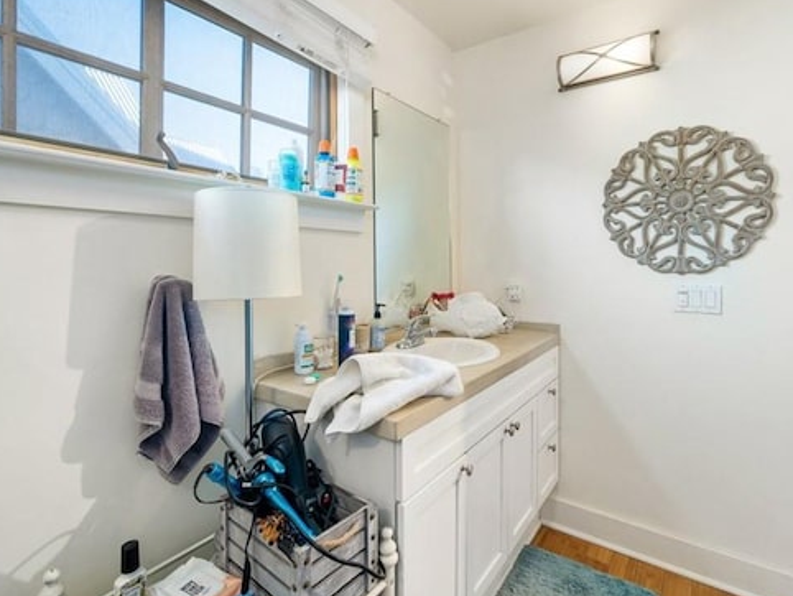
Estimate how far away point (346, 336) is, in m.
1.433
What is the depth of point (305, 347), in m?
1.307
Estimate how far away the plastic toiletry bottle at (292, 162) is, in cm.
130.4
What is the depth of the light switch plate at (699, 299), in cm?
166.7
